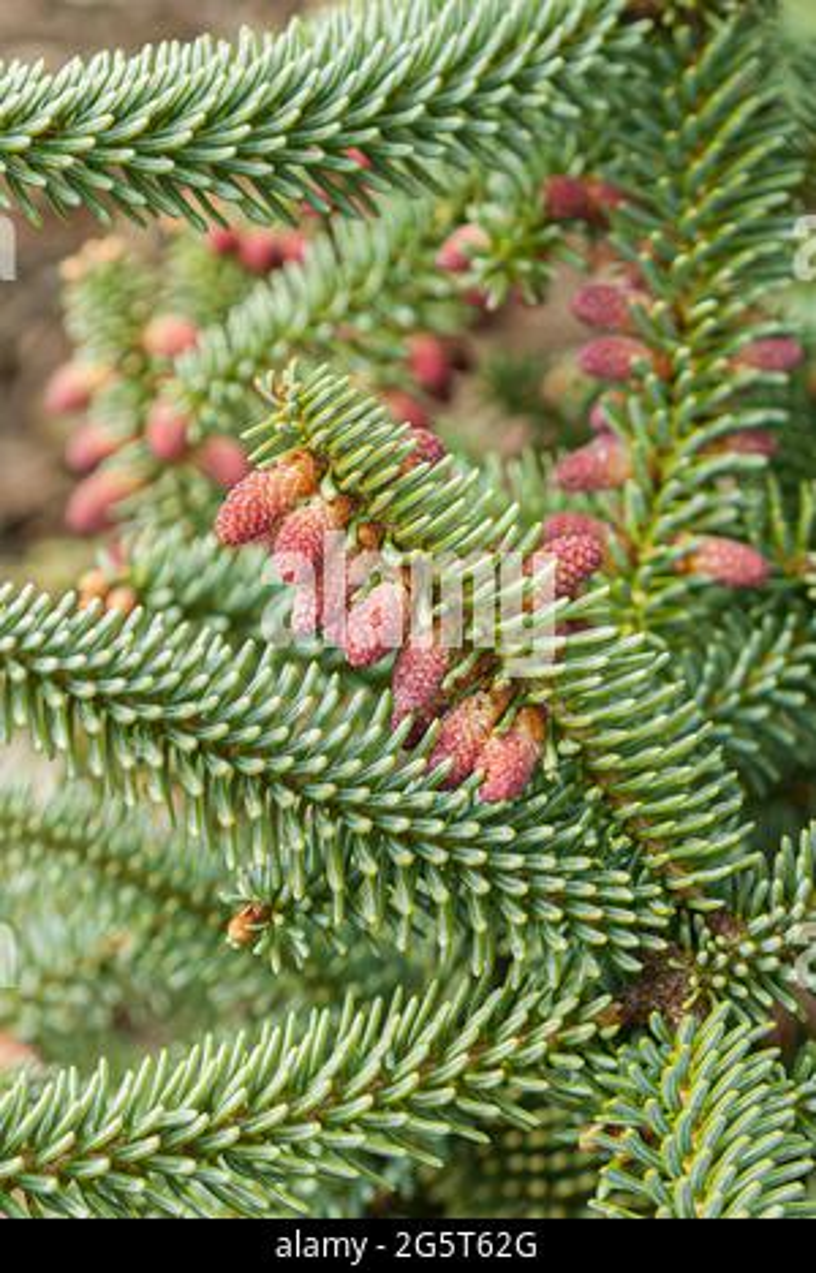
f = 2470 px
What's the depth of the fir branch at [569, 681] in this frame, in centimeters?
30.9
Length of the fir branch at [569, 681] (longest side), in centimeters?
8.5
